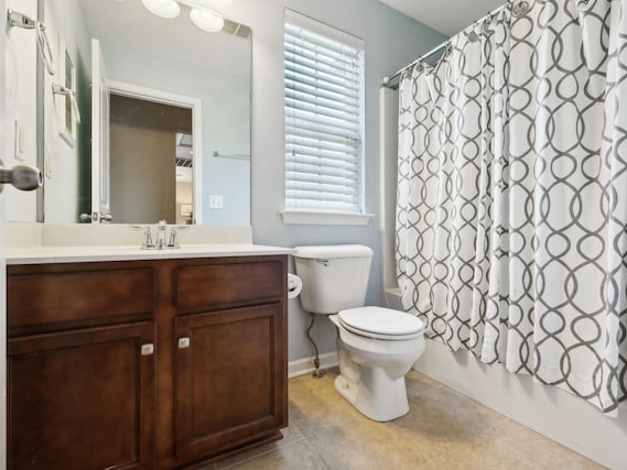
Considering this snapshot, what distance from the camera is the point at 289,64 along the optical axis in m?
1.92

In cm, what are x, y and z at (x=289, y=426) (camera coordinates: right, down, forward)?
(-11, 88, 144)

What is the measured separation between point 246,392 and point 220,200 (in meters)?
0.96

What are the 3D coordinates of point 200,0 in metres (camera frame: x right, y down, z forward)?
(-0.59, -1.23, 1.64)

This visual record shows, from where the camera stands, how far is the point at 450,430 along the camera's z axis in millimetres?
1384

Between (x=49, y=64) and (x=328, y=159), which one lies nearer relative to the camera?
(x=49, y=64)

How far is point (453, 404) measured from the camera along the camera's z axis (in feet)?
5.20

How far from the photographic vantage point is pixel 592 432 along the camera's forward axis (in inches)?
47.1

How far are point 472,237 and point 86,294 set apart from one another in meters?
1.66

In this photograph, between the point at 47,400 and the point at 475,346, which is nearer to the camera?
the point at 47,400

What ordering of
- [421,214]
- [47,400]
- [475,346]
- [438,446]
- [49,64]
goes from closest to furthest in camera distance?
1. [47,400]
2. [49,64]
3. [438,446]
4. [475,346]
5. [421,214]

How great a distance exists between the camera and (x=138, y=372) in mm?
1020

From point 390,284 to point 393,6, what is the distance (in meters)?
2.02

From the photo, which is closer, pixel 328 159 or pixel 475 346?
pixel 475 346

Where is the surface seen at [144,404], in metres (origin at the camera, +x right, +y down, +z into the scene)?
(-0.55, 0.55, 1.02)

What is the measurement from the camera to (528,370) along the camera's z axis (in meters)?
1.37

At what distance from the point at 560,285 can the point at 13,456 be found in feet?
6.24

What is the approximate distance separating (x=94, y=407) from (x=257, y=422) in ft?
1.83

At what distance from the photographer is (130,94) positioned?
1508mm

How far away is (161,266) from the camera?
105cm

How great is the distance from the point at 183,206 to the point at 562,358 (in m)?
1.83

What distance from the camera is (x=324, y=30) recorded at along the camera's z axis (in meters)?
2.00

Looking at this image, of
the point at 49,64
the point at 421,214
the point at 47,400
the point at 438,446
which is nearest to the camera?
the point at 47,400
